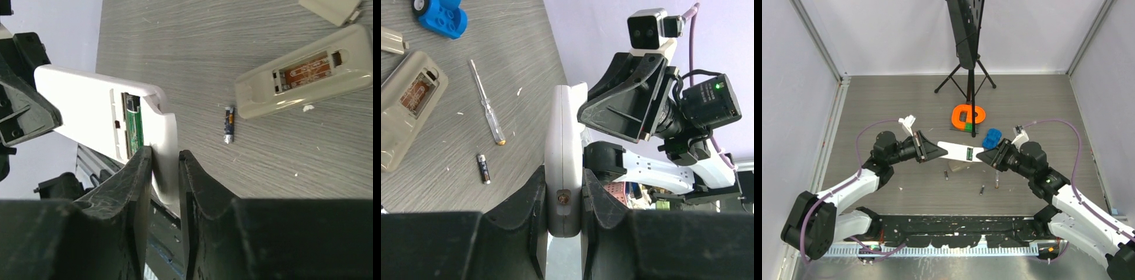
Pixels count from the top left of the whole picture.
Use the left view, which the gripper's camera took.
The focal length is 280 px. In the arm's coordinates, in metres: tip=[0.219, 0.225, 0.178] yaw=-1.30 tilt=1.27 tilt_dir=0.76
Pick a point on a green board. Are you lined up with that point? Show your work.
Green board: pixel (134, 122)
Going straight down, the gripper lands at: (329, 156)
Gap right in the image ≈ -0.019 m
Gap up in the image ≈ 0.020 m
Image right, in the arm's axes = (cos(yaw), sin(yaw)) = (cos(-1.30), sin(-1.30)) = (0.267, -0.964)
Image up, in the arm's axes = (-sin(yaw), cos(yaw)) = (0.964, 0.267)
Move = gap right × image right + gap up × image up = -0.019 × (0.267, -0.964) + 0.020 × (0.964, 0.267) = (0.014, 0.024) m
Goal = tip + move = (0.219, 0.225) + (0.014, 0.024) = (0.233, 0.249) m
Distance to move = √(0.014² + 0.024²) = 0.028 m
Lined up (within 0.02 m)? 0.028 ≥ 0.02, so no
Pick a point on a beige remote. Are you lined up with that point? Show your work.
Beige remote: pixel (311, 82)
Going straight down, the gripper lands at: (329, 156)
Gap right in the image ≈ 0.001 m
Gap up in the image ≈ 0.061 m
Image right, in the arm's axes = (cos(yaw), sin(yaw)) = (cos(-1.30), sin(-1.30)) = (0.267, -0.964)
Image up, in the arm's axes = (-sin(yaw), cos(yaw)) = (0.964, 0.267)
Move = gap right × image right + gap up × image up = 0.001 × (0.267, -0.964) + 0.061 × (0.964, 0.267) = (0.059, 0.015) m
Goal = tip + move = (0.219, 0.225) + (0.059, 0.015) = (0.278, 0.240) m
Distance to move = √(0.059² + 0.015²) = 0.061 m
Lined up (within 0.02 m)? 0.061 ≥ 0.02, so no
